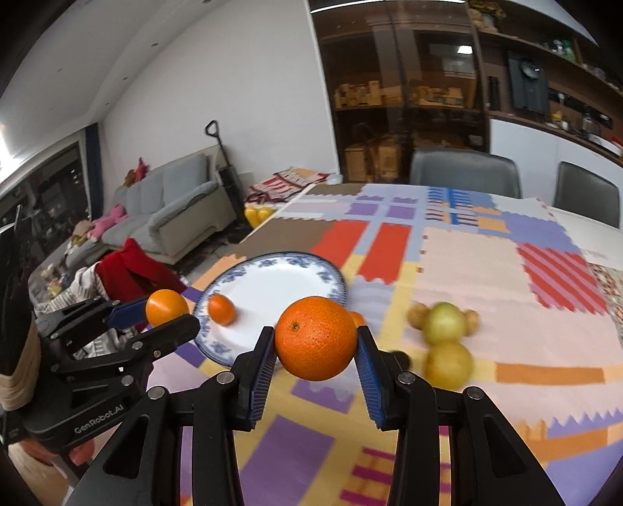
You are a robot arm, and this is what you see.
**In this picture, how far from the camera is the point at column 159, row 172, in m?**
about 2.22 m

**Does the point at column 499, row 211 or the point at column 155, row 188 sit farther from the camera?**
the point at column 155, row 188

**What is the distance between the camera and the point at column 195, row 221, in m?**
about 1.79 m

